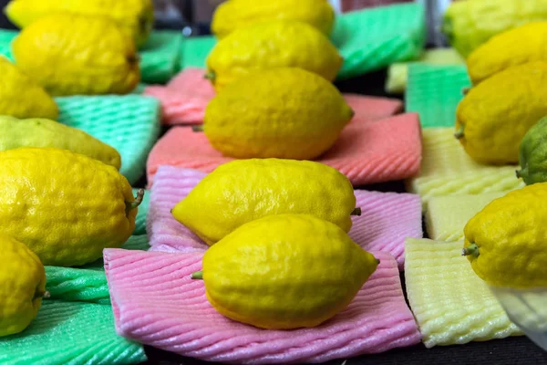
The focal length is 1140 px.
the textured foam mat at 450,296 distance from the pink foam pad at 224,339	13 centimeters
relative depth the surface at 122,63 wrt the lemon at 285,271	37 centimeters
the textured foam mat at 450,296 distance from lens	63 centimeters
